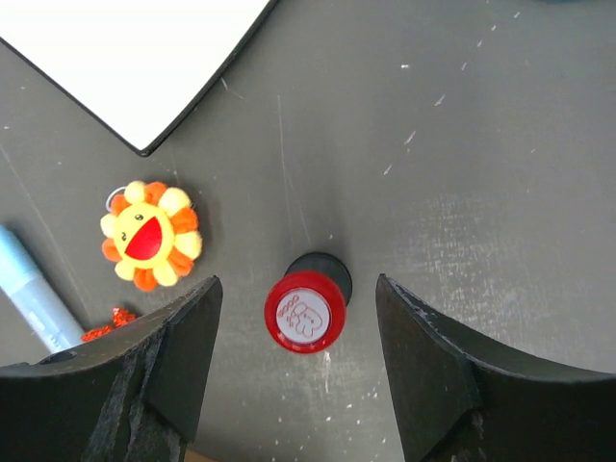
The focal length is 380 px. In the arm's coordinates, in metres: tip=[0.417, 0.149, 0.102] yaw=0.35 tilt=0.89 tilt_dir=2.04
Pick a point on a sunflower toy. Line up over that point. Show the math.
Sunflower toy: pixel (152, 243)
Going straight down, the gripper lands at: (301, 282)
Gap right in the picture ≈ -0.097 m
Gap up in the picture ≈ 0.015 m
Picture right, in the arm's axes = (cos(yaw), sin(yaw)) = (cos(0.35), sin(0.35)) = (0.939, 0.343)
Picture up, in the arm's axes = (-sin(yaw), cos(yaw)) = (-0.343, 0.939)
Move = gap right × picture right + gap up × picture up = -0.097 × (0.939, 0.343) + 0.015 × (-0.343, 0.939) = (-0.096, -0.019) m
Goal = tip + move = (0.417, 0.149) + (-0.096, -0.019) = (0.321, 0.130) m
Length of the move = √((-0.096)² + (-0.019)²) = 0.098 m
Lined up already (within 0.02 m)? 0.098 ≥ 0.02, so no
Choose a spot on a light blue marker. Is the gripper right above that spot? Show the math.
Light blue marker: pixel (24, 284)
Going straight down, the gripper lands at: (301, 282)
Gap right in the picture ≈ -0.188 m
Gap up in the picture ≈ -0.012 m
Picture right, in the arm's axes = (cos(yaw), sin(yaw)) = (cos(0.35), sin(0.35)) = (0.939, 0.343)
Picture up, in the arm's axes = (-sin(yaw), cos(yaw)) = (-0.343, 0.939)
Move = gap right × picture right + gap up × picture up = -0.188 × (0.939, 0.343) + (-0.012) × (-0.343, 0.939) = (-0.172, -0.076) m
Goal = tip + move = (0.417, 0.149) + (-0.172, -0.076) = (0.245, 0.073) m
Length of the move = √((-0.172)² + (-0.076)²) = 0.188 m
Lined up (within 0.02 m)? 0.188 ≥ 0.02, so no
